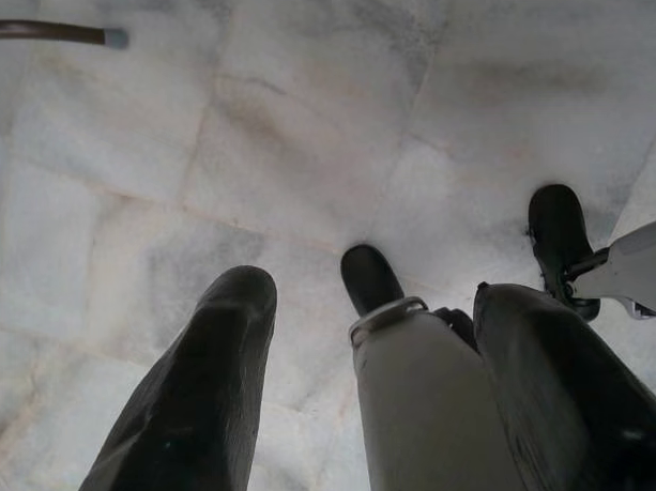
In this photo, of the spot at x=333, y=27 and the spot at x=47, y=464, the more distant one is the spot at x=47, y=464.
